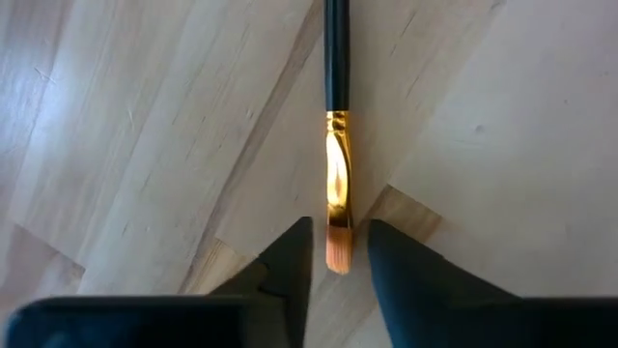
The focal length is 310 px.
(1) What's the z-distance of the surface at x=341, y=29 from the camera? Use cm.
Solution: 8.7
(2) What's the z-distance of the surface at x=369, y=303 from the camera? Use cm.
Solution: 10.7
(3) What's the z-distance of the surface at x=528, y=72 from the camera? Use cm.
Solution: 8.4
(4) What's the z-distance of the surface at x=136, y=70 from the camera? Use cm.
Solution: 10.7
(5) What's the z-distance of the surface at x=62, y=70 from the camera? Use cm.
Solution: 11.3
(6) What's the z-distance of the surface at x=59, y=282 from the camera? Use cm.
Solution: 13.5
